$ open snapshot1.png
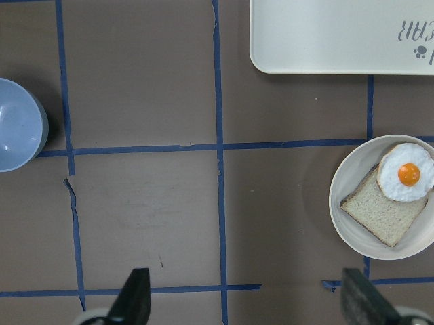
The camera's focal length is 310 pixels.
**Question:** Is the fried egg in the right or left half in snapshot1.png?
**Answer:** Right

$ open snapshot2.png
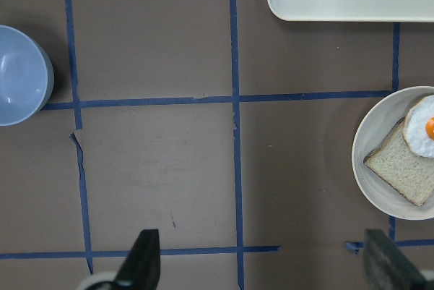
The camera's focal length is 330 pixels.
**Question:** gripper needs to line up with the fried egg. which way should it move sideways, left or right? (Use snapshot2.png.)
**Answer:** Right

